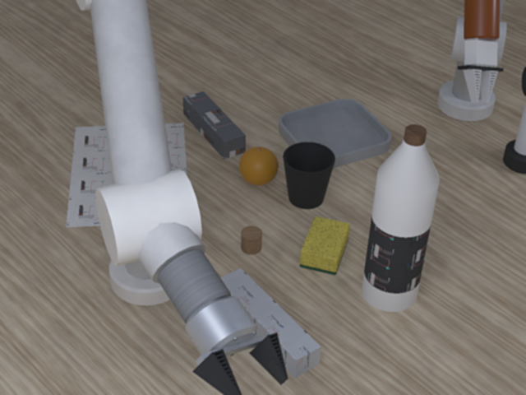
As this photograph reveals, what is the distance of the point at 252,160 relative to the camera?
61.87 inches

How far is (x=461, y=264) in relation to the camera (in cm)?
146.6

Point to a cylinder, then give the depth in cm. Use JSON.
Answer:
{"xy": [251, 239], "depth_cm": 144.8}

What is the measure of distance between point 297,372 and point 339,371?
0.204ft

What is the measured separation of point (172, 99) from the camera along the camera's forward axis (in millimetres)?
1825

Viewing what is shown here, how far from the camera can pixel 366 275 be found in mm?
1372

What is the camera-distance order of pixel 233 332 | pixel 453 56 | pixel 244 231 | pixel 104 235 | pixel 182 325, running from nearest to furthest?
pixel 233 332 → pixel 104 235 → pixel 182 325 → pixel 244 231 → pixel 453 56

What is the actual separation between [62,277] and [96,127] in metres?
0.42

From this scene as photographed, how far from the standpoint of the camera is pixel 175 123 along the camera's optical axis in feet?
5.76

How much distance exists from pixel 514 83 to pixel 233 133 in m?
0.66

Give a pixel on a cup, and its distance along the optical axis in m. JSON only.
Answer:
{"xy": [307, 183], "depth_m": 1.516}

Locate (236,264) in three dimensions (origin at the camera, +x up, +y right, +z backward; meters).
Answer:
(-0.109, -0.044, -1.452)

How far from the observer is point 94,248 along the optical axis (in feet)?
4.83

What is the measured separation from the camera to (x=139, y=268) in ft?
4.45

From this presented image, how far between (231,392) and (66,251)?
0.63m

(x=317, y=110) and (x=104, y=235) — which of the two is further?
(x=317, y=110)

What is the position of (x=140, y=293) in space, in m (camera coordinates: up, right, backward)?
(-0.146, -0.187, -1.354)

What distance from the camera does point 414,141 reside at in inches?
47.62

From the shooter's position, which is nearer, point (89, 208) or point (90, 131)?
point (89, 208)
